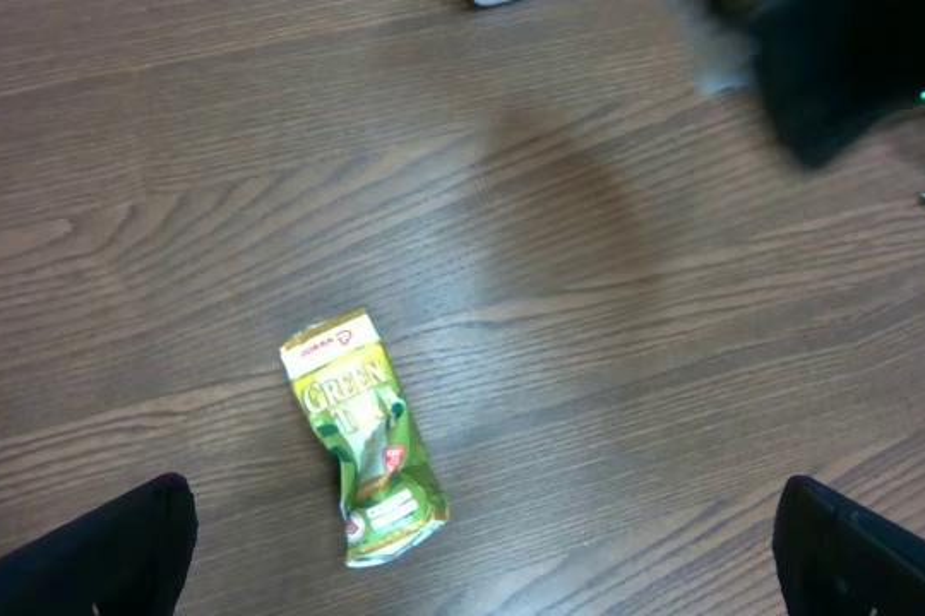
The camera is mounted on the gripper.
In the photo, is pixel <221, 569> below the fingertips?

Yes.

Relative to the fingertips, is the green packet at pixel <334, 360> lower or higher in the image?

The green packet at pixel <334, 360> is higher in the image.

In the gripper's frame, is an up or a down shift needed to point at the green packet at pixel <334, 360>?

The gripper should go down.

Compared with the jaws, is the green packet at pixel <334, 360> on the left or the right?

Left, that's it.

